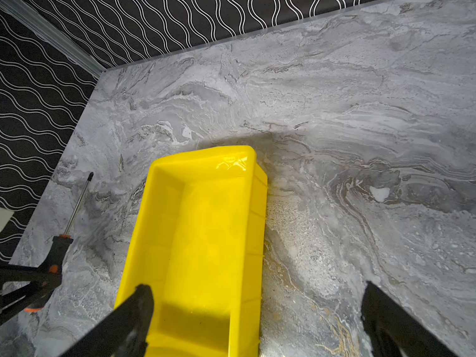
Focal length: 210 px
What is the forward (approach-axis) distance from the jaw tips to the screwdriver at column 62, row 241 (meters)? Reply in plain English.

The screwdriver at column 62, row 241 lies ahead of the gripper tips, along the gripper axis, by 0.188 meters.

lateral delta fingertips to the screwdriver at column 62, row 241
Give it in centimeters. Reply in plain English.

The lateral shift required before the jaws line up with the screwdriver at column 62, row 241 is 29.9 centimeters left.

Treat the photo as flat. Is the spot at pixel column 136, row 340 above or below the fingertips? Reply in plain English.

The spot at pixel column 136, row 340 appears below the fingertips in the photo.

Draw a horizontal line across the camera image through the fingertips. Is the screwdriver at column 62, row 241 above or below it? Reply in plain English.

The screwdriver at column 62, row 241 appears above the fingertips in the camera image.

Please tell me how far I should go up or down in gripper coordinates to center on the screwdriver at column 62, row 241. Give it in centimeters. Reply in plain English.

The up/down move of the end effector in its own frame that lines it up with the screwdriver at column 62, row 241 is 14.0 centimeters down.

